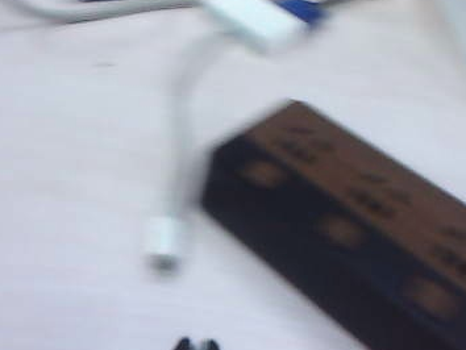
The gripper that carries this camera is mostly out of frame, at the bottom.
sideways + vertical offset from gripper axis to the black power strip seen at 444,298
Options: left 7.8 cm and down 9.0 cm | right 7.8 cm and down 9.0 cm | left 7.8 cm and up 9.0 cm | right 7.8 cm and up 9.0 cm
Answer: right 7.8 cm and down 9.0 cm
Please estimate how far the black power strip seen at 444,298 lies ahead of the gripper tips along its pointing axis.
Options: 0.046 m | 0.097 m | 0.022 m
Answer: 0.097 m
